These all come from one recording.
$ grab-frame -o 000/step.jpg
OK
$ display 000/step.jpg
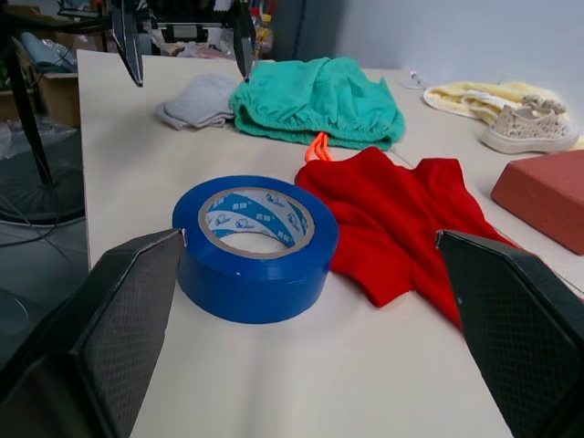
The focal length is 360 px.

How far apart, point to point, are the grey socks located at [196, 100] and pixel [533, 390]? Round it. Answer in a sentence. The straight-line distance between the grey socks located at [196, 100] and pixel [533, 390] is 53 cm.
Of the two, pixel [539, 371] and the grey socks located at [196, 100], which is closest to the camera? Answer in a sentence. From the camera's viewpoint, the closer of pixel [539, 371] and the grey socks located at [196, 100] is pixel [539, 371].
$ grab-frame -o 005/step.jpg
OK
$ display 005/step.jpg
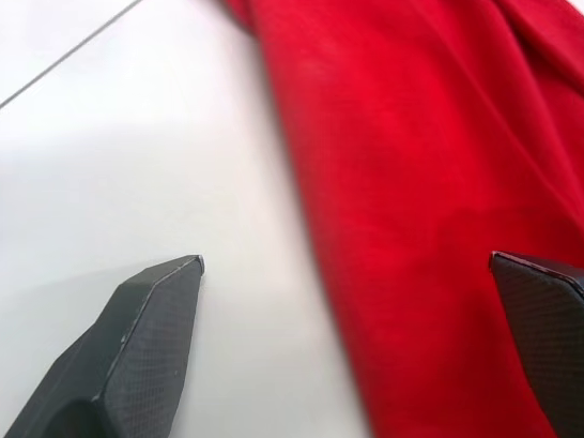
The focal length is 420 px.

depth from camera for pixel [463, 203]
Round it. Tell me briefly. The depth of pixel [463, 203] is 11 cm.
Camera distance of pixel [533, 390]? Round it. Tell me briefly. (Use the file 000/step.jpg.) The z-distance from the camera to pixel [533, 390] is 6 cm.
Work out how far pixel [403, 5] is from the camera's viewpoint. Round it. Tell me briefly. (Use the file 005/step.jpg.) The camera sees pixel [403, 5] at a depth of 15 cm.
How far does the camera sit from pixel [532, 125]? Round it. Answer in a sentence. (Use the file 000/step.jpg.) Seen from the camera, pixel [532, 125] lies at a depth of 56 cm.
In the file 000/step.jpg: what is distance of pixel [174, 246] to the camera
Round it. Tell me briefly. Along the camera's viewing axis, pixel [174, 246] is 9 cm out.
